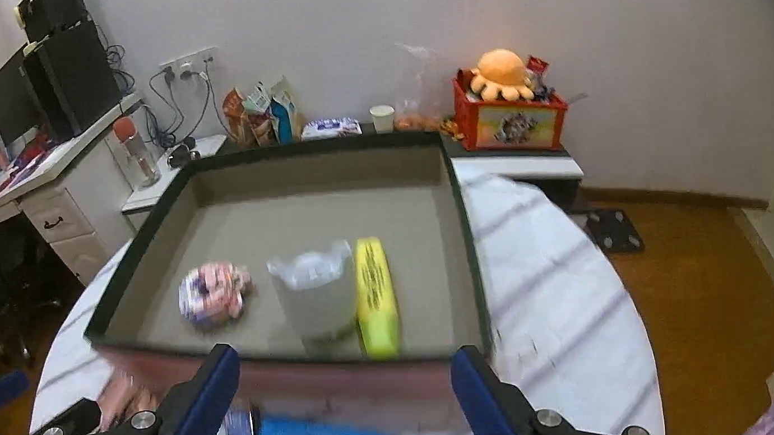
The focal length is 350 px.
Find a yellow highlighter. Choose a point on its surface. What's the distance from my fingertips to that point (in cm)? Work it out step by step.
Where the fingertips would meet: at (346, 356), depth: about 12.9 cm
Yellow highlighter: at (379, 321), depth: about 22.6 cm
Ahead = object depth - fingertip depth = 22.6 - 12.9 = 9.7 cm
Right of the fingertips: about 2.2 cm
Down from the fingertips: about 0.3 cm
Distance = sqrt(ahead^2 + right^2 + down^2) = sqrt(9.7^2 + 2.2^2 + 0.3^2) = 10.0 cm
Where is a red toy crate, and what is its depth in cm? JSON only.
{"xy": [500, 124], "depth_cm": 87.8}
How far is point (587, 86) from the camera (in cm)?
90.8
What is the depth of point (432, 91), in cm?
100.5
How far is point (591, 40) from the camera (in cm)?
77.8
